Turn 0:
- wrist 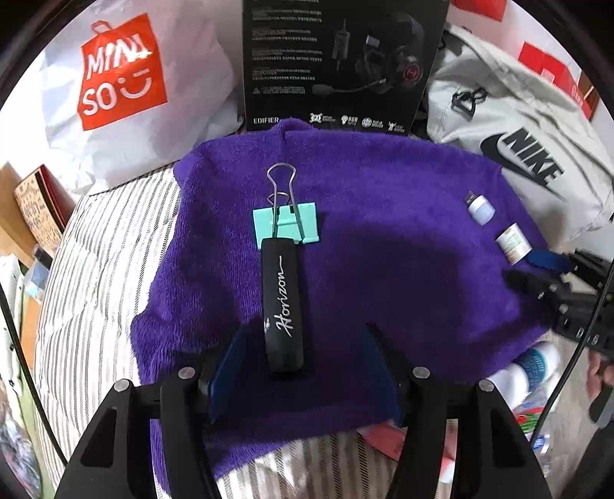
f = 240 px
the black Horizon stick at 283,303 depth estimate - 5 inches.
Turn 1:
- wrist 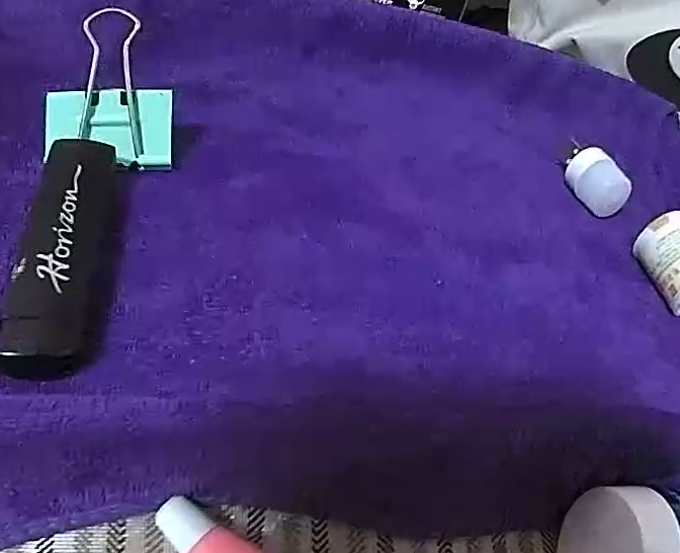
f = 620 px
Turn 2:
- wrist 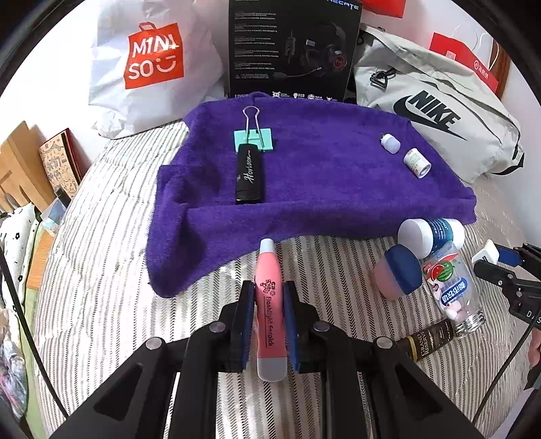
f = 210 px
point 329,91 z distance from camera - 12 inches.
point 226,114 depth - 9 inches.
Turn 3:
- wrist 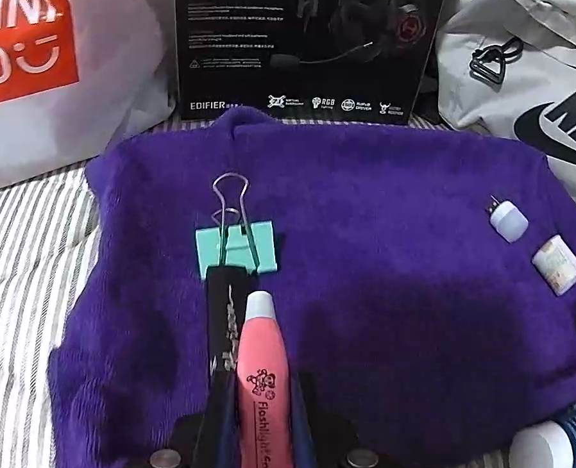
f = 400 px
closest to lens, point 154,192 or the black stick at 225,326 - The black stick at 225,326.
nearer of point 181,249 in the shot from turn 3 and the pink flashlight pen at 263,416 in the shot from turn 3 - The pink flashlight pen at 263,416 in the shot from turn 3.
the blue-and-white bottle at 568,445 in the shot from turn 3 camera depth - 5 inches.
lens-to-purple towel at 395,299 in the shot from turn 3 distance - 8 inches.
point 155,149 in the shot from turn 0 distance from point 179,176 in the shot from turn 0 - 2 inches.
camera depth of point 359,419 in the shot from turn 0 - 4 inches.
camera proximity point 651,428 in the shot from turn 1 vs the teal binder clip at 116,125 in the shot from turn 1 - Point 651,428 in the shot from turn 1.
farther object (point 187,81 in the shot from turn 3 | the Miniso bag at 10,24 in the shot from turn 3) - Point 187,81 in the shot from turn 3.
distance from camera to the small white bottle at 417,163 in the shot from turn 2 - 8 inches.
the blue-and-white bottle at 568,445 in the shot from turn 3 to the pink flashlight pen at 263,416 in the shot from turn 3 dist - 6 inches.
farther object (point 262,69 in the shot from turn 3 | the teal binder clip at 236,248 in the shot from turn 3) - Point 262,69 in the shot from turn 3.
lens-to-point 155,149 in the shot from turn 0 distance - 7 inches.
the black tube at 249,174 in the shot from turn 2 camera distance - 7 inches.
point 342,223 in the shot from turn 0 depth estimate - 7 inches.
